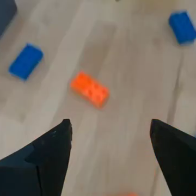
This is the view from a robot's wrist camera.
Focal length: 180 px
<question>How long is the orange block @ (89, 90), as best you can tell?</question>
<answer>2.7 inches.</answer>
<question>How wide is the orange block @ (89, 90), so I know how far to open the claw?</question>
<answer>1.5 inches.</answer>
